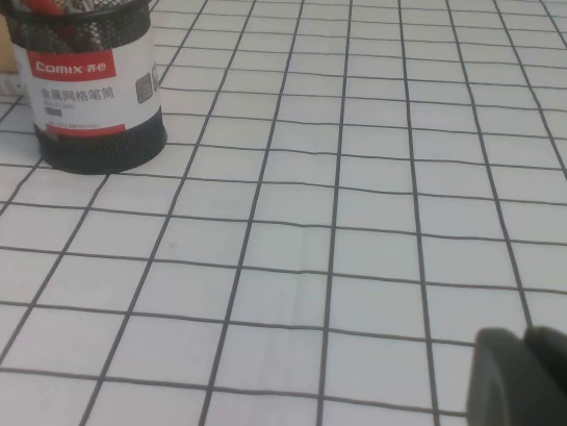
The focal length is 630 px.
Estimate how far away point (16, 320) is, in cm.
30.0
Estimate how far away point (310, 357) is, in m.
0.283
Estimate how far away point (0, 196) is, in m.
0.376
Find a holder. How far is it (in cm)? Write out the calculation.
Pixel: (89, 90)
Edge pixels: (24, 87), (156, 75)
Span in pixels = sqrt((156 - 24)^2 + (87 - 75)^2) = 133 px
True span ≈ 7.6 cm
Distance from the camera = focal length * true span / span in pixels = 630 * 7.6 / 133 = 36.0 cm
